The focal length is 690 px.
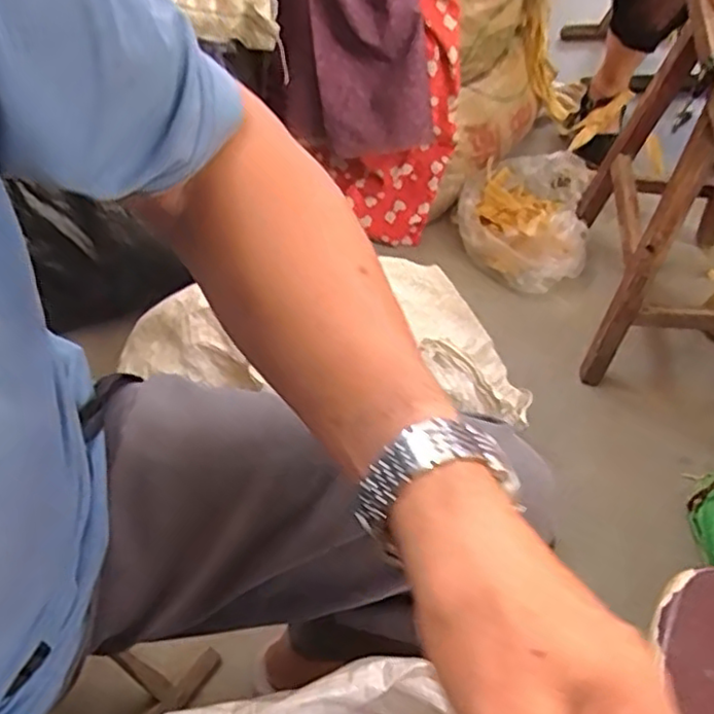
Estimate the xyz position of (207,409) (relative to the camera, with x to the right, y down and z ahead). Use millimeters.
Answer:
(-96, 36, 452)

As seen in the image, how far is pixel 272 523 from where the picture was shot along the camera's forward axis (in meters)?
0.422

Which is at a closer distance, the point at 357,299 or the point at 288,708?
the point at 357,299

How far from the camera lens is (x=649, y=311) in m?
0.950

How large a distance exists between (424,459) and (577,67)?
178.7 cm

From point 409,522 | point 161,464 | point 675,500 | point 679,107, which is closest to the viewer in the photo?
point 409,522

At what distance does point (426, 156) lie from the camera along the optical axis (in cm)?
121.4

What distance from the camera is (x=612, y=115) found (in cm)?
138.3

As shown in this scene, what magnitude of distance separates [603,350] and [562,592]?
811 mm

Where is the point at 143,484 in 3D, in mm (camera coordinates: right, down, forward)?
(-134, 82, 436)

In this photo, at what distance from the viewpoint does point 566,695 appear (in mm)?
193

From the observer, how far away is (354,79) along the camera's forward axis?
1.132 m

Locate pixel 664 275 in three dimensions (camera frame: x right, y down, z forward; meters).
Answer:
(0.548, -0.143, 1.218)

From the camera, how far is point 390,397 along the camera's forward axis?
25.8 cm

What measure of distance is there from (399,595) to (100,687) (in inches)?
18.66

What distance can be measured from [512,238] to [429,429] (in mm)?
983

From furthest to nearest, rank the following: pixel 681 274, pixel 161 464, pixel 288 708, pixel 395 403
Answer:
pixel 681 274 → pixel 161 464 → pixel 288 708 → pixel 395 403

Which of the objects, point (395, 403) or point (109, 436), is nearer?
point (395, 403)

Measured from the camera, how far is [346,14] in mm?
1095

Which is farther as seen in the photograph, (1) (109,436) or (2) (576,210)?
(2) (576,210)

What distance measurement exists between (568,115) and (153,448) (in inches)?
49.87

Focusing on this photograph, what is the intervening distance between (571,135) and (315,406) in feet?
4.324

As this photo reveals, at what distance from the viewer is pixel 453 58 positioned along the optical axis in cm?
108.8
